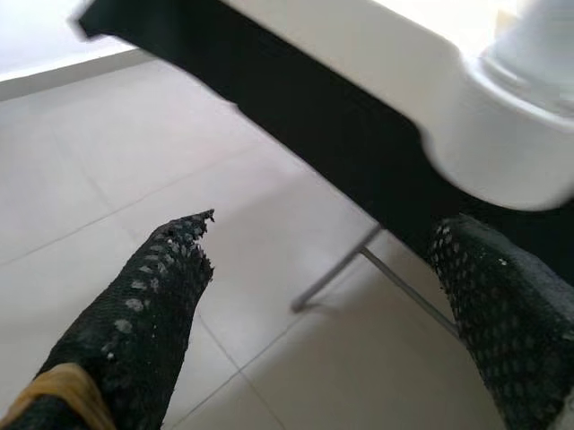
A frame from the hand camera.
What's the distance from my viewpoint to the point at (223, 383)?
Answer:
Roughly 77.1 cm.
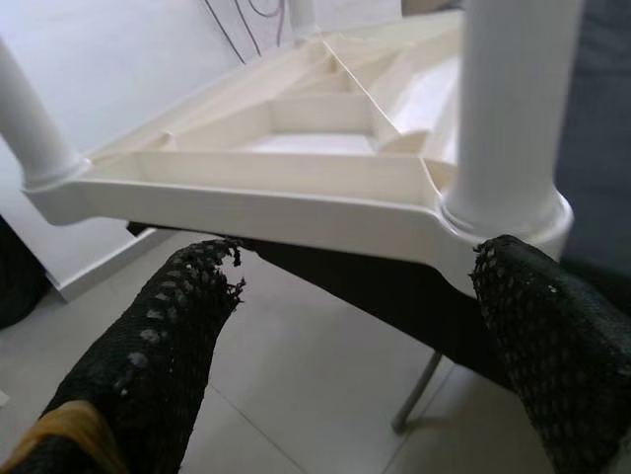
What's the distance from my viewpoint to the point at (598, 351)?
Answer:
Roughly 6.0 cm.
